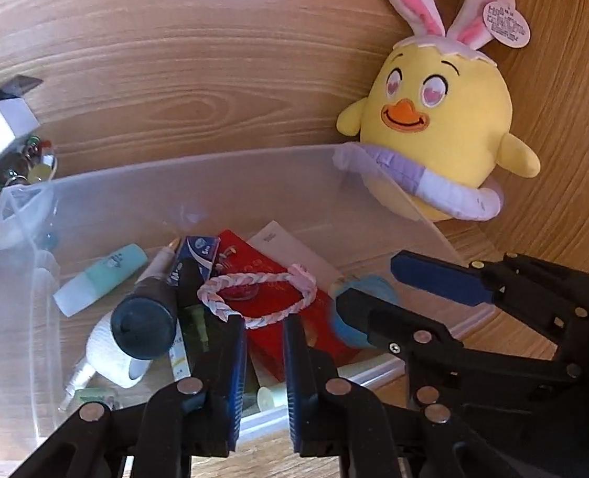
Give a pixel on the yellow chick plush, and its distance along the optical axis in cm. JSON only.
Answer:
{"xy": [441, 124], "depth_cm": 22.5}

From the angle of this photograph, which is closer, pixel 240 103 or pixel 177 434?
pixel 177 434

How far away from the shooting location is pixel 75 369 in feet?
0.45

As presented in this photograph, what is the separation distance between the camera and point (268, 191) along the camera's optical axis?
0.24 meters

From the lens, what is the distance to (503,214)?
0.981 ft

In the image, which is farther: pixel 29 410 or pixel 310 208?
pixel 310 208

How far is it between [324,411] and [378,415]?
1.5 cm

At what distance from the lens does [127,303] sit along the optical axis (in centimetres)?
10.3

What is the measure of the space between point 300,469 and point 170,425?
12.2 centimetres

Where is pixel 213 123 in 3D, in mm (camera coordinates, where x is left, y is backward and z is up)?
(75, -287, 111)

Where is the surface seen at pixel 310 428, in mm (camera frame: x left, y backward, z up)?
(-5, -68, -46)

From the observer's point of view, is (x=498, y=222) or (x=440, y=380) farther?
(x=498, y=222)

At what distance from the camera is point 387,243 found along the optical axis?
23.1cm

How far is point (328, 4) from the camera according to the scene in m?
0.24

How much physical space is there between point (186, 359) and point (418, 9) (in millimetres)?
334

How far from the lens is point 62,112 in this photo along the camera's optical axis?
20.7 cm

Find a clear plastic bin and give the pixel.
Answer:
[6,366]

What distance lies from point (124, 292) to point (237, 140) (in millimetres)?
189

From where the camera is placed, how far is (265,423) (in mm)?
94
